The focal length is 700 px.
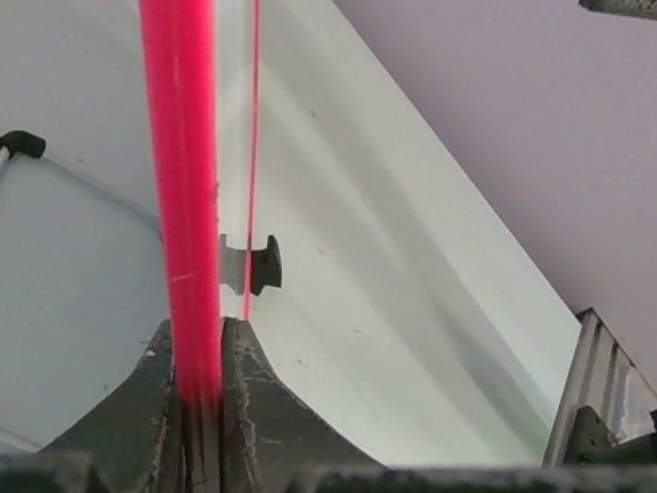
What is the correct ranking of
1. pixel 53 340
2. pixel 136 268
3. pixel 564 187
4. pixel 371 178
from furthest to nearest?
pixel 564 187, pixel 371 178, pixel 136 268, pixel 53 340

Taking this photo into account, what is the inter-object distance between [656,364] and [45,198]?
723 mm

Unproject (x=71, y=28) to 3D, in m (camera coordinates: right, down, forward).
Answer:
(-0.160, -0.137, 0.413)

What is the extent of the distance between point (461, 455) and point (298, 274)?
16.4 centimetres

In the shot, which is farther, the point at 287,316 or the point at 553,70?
the point at 553,70

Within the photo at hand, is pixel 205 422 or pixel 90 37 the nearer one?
pixel 205 422

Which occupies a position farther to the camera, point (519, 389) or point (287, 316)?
point (519, 389)

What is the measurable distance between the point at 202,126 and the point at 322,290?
15.58 inches

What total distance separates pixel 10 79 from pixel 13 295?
134mm

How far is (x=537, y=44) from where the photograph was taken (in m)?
0.77

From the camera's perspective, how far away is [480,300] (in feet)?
2.12

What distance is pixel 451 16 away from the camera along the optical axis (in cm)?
79.3

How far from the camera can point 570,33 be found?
2.474 feet

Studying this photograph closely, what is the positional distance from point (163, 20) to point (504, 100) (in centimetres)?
77.6

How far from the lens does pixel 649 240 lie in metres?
0.79

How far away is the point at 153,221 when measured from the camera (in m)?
0.37

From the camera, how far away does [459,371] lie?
541mm

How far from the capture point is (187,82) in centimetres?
6.6

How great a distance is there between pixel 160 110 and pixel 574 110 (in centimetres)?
76.8

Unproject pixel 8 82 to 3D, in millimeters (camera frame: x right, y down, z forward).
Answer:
(-170, -88, 347)

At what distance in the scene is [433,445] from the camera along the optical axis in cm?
46.2

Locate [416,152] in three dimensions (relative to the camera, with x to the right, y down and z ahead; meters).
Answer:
(0.085, -0.095, 0.725)

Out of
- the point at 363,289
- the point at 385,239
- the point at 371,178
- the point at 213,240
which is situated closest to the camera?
the point at 213,240
